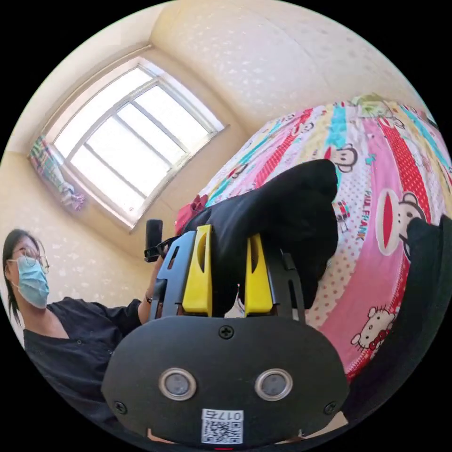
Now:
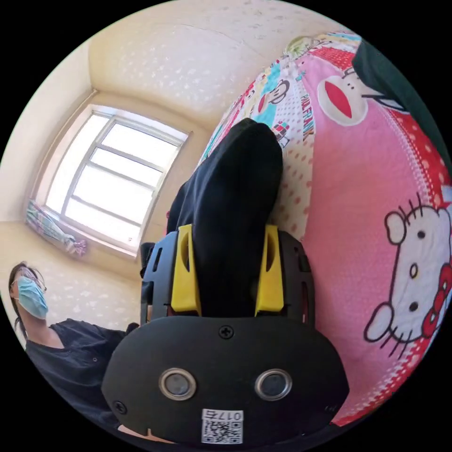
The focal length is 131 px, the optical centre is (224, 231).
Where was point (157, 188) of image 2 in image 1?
[175, 167]
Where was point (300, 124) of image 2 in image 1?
[358, 220]
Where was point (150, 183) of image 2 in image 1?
[170, 159]
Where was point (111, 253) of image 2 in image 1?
[108, 216]
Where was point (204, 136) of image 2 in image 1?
[239, 136]
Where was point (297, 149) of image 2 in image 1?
[350, 244]
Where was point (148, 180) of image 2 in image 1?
[168, 154]
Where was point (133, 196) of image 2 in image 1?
[149, 166]
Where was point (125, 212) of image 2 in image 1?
[135, 179]
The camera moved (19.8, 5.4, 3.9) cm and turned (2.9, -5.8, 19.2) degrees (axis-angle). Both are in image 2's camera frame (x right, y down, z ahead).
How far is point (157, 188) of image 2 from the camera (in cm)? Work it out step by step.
Same point in image 1: (175, 167)
Lens distortion: too large to triangulate
Estimated depth ≈ 151.5 cm
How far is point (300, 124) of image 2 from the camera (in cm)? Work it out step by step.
Same point in image 1: (358, 220)
Lens distortion: too large to triangulate
Estimated depth ≈ 15.4 cm
